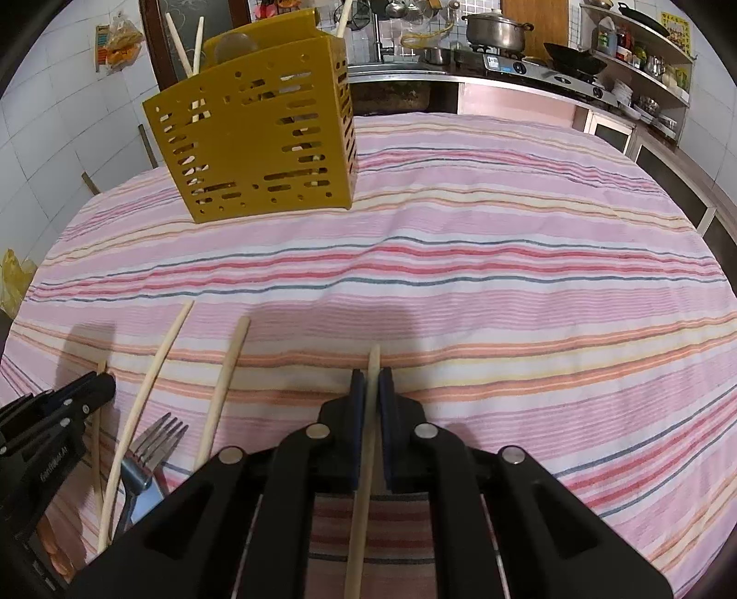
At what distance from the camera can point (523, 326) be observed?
5.14 inches

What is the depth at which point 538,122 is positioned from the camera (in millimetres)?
309

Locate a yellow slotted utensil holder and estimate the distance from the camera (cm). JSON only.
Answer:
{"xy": [257, 152], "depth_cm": 17.1}

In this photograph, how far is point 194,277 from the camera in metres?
0.174

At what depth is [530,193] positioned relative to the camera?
0.199 metres

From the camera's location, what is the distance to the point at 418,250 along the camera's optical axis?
16.6 centimetres

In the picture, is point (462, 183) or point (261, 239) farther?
point (462, 183)

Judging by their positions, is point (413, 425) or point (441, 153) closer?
point (413, 425)

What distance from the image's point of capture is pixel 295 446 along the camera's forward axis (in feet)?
0.230

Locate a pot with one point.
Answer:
(495, 26)

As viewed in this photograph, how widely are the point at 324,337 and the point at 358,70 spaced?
1131mm

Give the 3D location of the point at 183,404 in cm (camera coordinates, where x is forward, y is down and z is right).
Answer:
(12.0, 5.4, -9.8)

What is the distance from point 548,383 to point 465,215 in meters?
0.124

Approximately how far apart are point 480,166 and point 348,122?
0.415 ft

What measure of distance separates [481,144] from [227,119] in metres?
0.246

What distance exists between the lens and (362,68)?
836mm

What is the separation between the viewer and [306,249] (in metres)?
0.177

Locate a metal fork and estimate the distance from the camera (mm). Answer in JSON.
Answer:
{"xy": [156, 437], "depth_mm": 107}

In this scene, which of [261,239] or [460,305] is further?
[261,239]

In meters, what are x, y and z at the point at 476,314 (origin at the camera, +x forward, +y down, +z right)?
(0.137, 0.006, 0.054)
